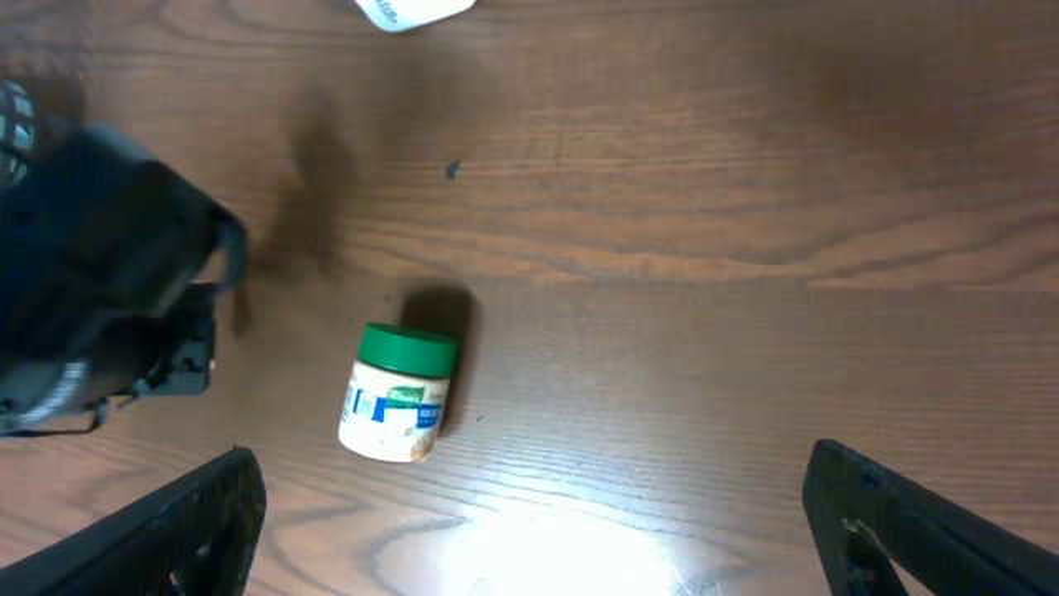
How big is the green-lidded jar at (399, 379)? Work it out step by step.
Physical size ≈ 8.7 cm
Edge pixels: (380, 458), (412, 330)
Size in pixels = √((412 - 380)² + (458 - 330)²) = 132 px
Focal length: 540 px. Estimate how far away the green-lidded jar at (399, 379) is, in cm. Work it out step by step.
Depth = focal length · physical size / size in pixels = 540 · 8.7 / 132 = 35.6 cm
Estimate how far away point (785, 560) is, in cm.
33.5
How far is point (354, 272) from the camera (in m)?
0.436
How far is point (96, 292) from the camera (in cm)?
21.9
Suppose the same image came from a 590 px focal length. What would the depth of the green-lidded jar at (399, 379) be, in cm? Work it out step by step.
Depth = focal length · physical size / size in pixels = 590 · 8.7 / 132 = 38.9 cm
